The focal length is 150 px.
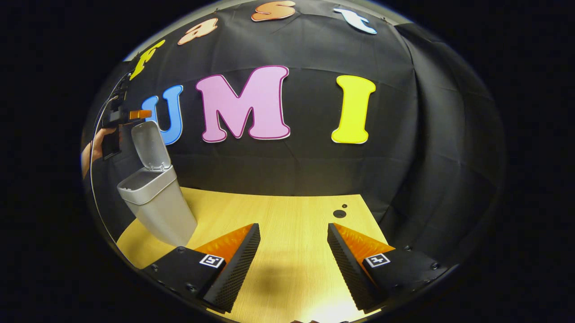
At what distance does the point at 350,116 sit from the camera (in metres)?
0.478

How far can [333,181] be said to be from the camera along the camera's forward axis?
2.096 feet

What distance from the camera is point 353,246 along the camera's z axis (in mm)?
91

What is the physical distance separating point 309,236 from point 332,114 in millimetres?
506

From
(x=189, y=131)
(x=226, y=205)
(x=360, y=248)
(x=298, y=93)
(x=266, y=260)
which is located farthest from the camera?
(x=226, y=205)

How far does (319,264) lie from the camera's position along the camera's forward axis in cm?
33.1

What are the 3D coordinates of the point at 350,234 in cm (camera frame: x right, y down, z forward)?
(5.7, 7.3, 11.2)

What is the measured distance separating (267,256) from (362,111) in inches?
26.30

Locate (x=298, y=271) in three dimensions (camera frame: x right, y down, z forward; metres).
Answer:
(0.026, 0.349, 0.309)

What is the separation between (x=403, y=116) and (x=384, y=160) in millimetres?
256

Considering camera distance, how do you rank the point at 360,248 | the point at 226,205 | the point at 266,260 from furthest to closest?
the point at 226,205, the point at 266,260, the point at 360,248

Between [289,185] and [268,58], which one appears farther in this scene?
[289,185]

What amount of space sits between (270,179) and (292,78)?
48.0 cm

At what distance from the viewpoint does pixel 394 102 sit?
1.424 ft

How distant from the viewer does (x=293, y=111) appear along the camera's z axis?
0.477m

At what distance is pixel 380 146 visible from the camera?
21.04 inches

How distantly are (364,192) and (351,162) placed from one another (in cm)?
23.4

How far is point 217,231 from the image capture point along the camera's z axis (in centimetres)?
45.6

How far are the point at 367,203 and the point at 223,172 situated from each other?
797 mm

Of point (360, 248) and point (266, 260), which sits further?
point (266, 260)

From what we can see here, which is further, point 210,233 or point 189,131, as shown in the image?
point 189,131

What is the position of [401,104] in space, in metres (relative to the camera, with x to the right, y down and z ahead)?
(0.496, -0.308, 0.433)

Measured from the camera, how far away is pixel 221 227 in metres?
0.481
